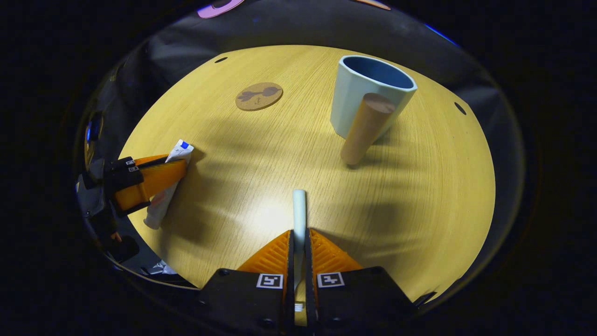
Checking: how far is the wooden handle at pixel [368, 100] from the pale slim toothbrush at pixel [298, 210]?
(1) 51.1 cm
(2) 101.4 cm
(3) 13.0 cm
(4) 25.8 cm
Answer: 3
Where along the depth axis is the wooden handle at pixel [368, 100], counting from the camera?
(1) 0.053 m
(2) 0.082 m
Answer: 2
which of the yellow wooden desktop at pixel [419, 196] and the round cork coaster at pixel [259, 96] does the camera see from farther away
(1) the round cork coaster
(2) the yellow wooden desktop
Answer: 1
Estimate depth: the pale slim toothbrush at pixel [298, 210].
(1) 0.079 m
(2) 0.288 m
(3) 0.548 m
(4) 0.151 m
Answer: 4
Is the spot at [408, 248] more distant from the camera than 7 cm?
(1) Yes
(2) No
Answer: 1
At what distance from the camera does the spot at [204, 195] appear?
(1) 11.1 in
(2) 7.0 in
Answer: 2
